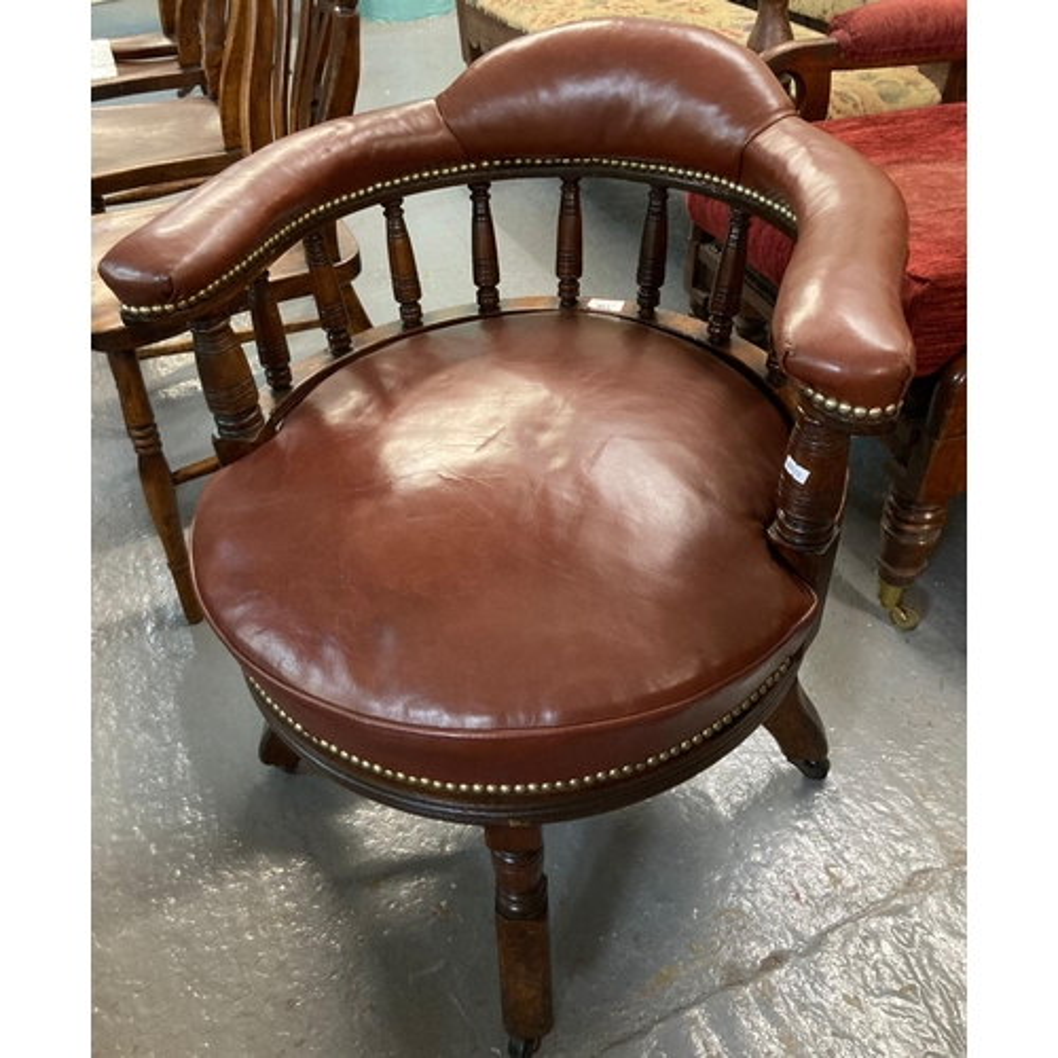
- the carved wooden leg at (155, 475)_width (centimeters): 3.3
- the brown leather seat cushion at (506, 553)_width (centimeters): 44.1
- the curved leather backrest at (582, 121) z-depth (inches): 49.0
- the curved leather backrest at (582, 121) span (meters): 0.650
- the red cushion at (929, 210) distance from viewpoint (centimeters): 146.0
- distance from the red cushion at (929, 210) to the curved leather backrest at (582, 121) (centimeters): 43.6
